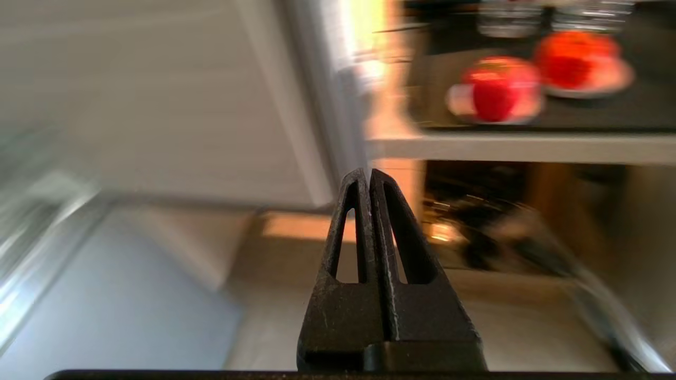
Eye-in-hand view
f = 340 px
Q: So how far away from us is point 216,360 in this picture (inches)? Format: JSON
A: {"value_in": 42.4}
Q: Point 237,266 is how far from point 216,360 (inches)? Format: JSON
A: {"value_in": 15.3}
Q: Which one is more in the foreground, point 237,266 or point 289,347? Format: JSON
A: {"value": "point 289,347"}
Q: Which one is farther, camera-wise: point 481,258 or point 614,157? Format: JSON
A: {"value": "point 481,258"}
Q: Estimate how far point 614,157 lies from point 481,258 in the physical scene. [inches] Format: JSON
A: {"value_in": 34.7}
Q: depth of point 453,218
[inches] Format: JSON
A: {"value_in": 51.8}
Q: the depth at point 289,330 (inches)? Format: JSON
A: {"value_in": 47.2}
